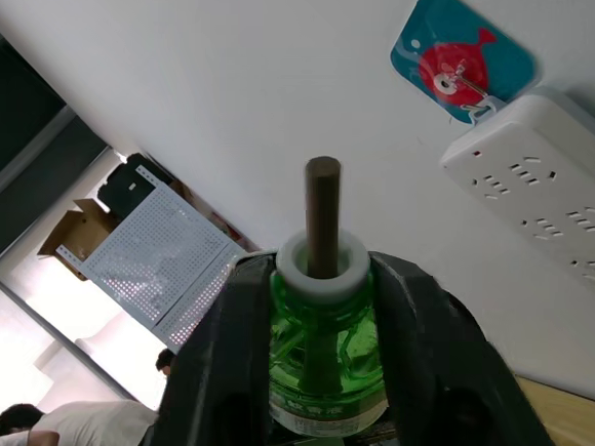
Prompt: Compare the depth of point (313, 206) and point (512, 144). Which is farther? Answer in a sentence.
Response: Looking at point (313, 206) and point (512, 144), the one further back is point (512, 144).

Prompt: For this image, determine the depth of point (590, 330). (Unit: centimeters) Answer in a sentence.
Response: The picture puts point (590, 330) at a depth of 36.7 centimetres.

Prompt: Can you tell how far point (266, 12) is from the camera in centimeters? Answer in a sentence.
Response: From the lens, point (266, 12) is about 32.2 centimetres away.

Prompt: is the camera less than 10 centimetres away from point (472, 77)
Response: nope

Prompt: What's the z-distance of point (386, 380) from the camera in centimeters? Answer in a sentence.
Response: Point (386, 380) is at a depth of 7.9 centimetres.

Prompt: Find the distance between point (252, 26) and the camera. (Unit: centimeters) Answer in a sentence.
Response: By my estimate, point (252, 26) is 35.3 centimetres from the camera.

